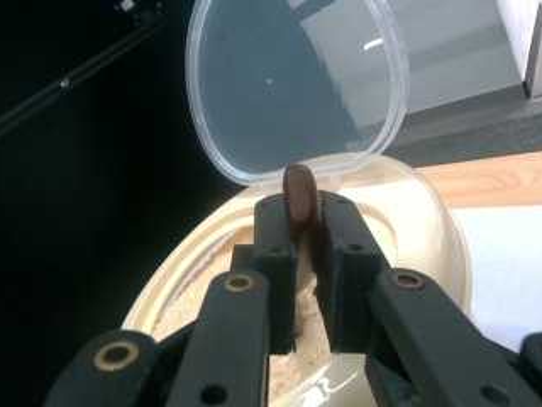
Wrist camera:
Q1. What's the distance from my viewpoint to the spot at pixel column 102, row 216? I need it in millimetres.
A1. around 1143 mm

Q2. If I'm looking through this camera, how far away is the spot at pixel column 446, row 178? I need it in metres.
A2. around 0.421 m

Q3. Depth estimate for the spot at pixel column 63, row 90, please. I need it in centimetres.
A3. around 106.9 cm

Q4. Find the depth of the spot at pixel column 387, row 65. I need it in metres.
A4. around 0.156 m

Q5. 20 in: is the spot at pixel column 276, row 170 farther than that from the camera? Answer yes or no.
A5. no

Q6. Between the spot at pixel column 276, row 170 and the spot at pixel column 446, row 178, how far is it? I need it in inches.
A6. around 10.5 in

